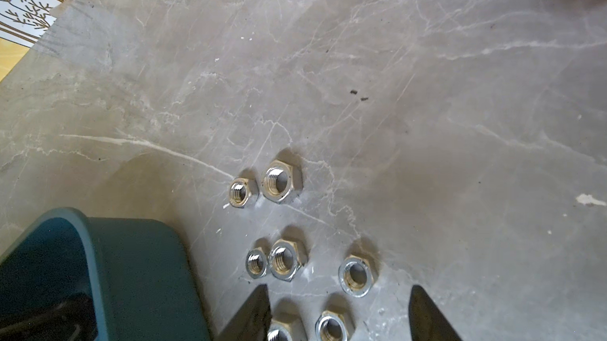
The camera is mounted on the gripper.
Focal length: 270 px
remaining TCP advance to the silver metal hex nut near 335,328 (metres): 0.03
planar fingertip move to the silver metal hex nut near 335,328 (metres; positive means left and up): (+0.00, -0.06)
